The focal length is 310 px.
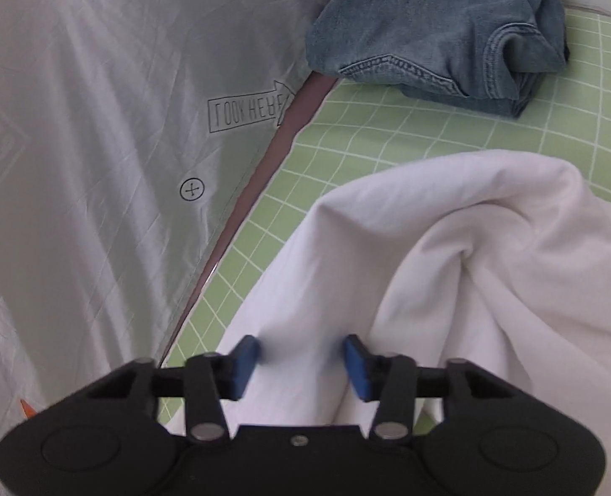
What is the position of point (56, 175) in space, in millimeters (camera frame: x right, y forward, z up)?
(-278, 261, 86)

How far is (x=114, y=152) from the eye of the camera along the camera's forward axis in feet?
0.938

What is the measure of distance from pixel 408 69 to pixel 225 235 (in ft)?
0.948

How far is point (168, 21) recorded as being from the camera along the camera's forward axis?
9.69 inches

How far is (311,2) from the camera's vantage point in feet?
1.097

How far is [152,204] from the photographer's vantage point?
0.332 meters

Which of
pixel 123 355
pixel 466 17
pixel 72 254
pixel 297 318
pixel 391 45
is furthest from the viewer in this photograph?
pixel 123 355

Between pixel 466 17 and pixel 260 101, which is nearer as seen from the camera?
pixel 466 17

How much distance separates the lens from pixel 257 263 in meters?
0.344

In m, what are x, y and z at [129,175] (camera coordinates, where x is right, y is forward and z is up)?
(-0.196, 0.305, 0.084)

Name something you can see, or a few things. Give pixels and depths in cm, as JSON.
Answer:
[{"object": "mat", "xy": [379, 141], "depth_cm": 30.1}]

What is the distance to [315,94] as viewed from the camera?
0.394 m

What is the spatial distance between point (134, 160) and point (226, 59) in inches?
6.15

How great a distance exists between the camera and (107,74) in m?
0.241

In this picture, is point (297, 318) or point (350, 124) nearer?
point (297, 318)

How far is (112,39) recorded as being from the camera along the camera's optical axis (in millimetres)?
222

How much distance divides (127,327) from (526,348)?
43.8 centimetres

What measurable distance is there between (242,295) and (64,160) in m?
0.259
